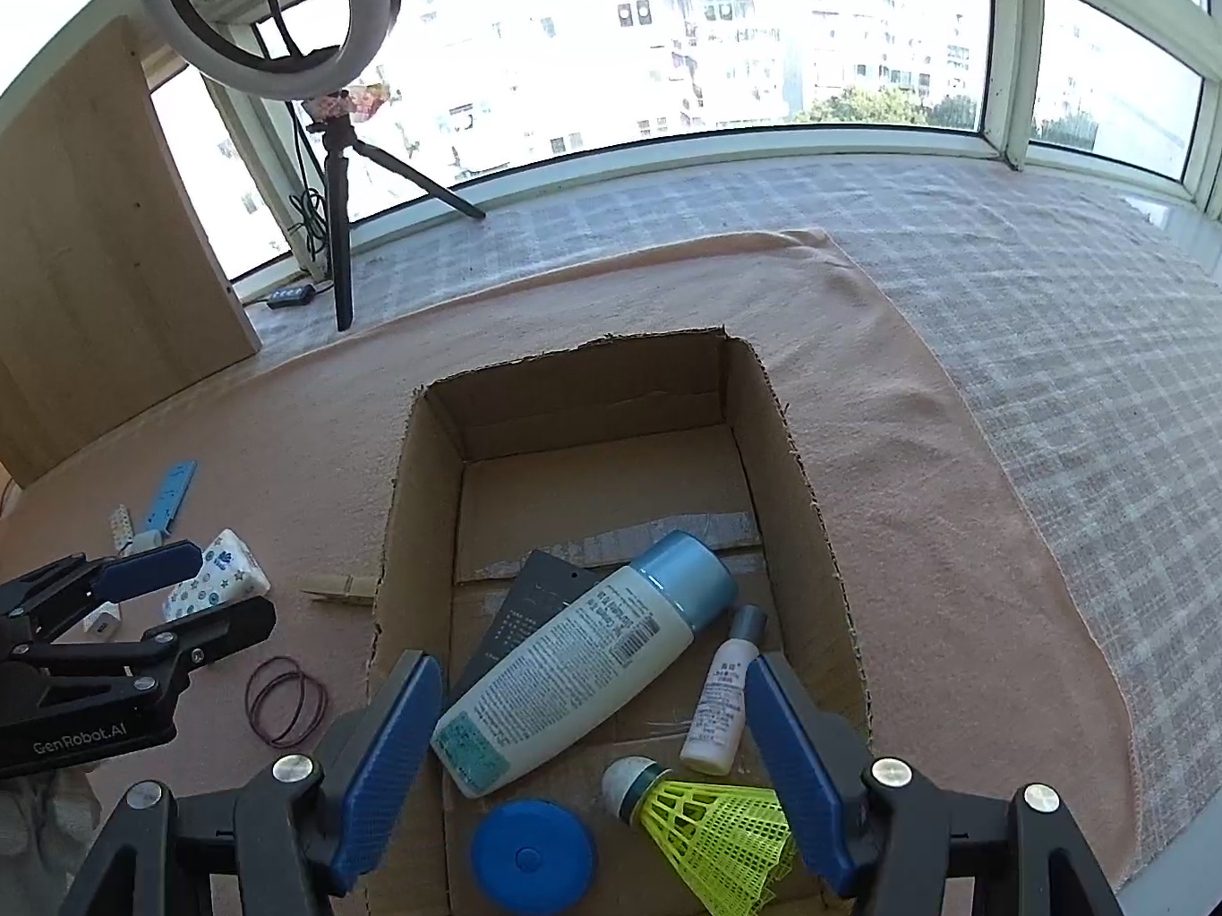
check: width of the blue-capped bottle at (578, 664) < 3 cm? No.
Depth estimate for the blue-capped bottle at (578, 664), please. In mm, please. 211 mm.
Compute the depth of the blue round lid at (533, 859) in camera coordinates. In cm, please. Somewhere near 18.3 cm.
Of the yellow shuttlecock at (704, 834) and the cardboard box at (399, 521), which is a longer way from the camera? The cardboard box is further.
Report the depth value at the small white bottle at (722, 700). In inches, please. Depth: 7.9 in.
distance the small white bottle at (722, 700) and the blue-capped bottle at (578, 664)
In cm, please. Approximately 5.8 cm.
